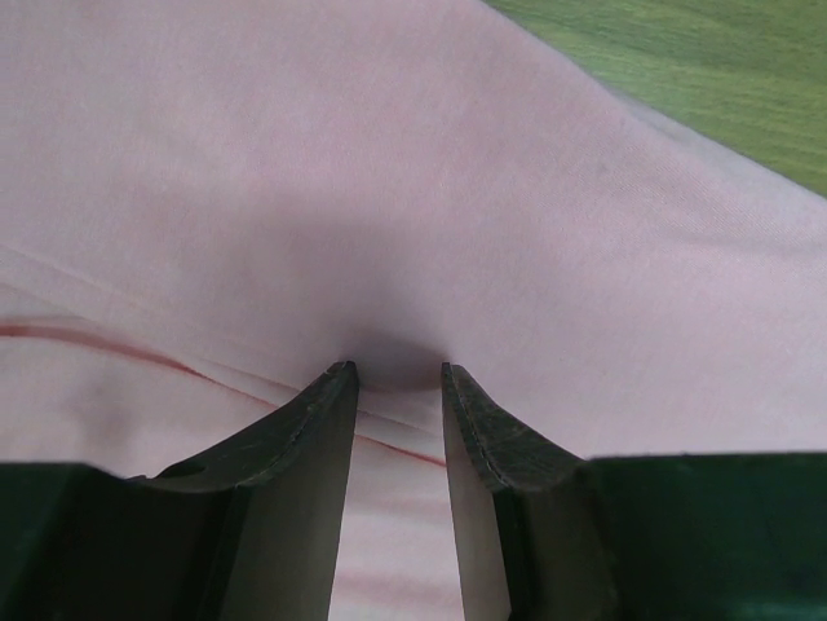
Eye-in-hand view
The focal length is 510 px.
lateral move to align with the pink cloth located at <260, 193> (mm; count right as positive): -34
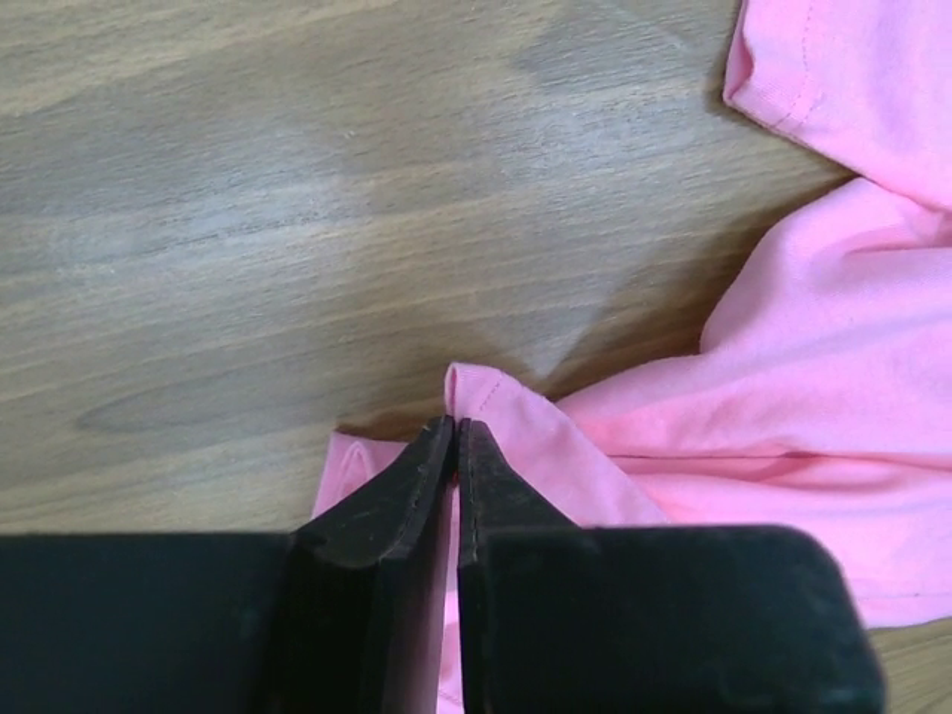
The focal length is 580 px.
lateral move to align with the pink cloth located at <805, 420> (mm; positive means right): +100
